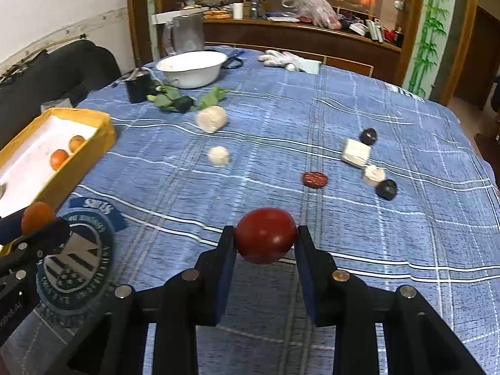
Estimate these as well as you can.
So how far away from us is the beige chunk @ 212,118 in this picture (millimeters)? 279 millimeters
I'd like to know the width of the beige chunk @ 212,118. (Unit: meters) 0.040 meters
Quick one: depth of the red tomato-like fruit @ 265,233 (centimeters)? 10.3 centimeters
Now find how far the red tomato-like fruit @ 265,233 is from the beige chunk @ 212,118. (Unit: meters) 0.213 meters
